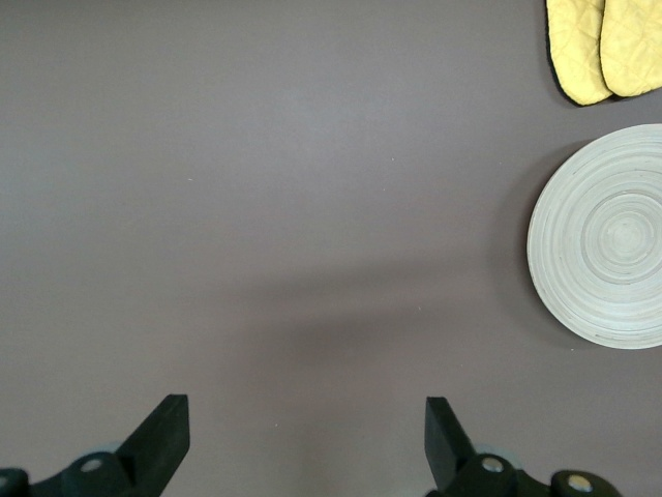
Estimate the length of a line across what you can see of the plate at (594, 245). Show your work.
Real size ≈ 27.0 cm
Edges: (594, 141), (594, 342)
Apparent size = 342 - 141 = 201 px
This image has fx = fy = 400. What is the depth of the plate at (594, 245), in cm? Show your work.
Depth = focal length × real size / apparent size = 400 × 27.0 / 201 = 53.7 cm
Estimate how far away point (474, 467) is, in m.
0.104
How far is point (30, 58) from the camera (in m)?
0.528
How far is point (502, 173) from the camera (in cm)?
54.4
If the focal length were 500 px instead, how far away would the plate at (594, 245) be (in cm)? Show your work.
Depth = focal length × real size / apparent size = 500 × 27.0 / 201 = 67.2 cm
